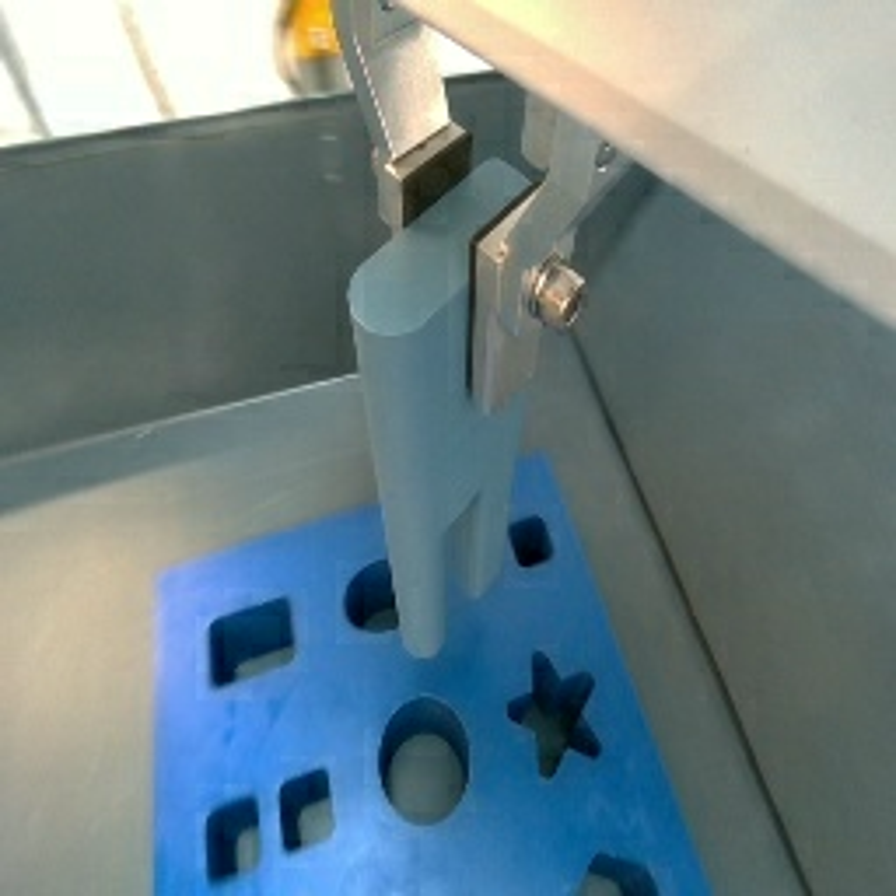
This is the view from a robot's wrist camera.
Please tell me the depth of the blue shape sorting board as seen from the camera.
269 millimeters.
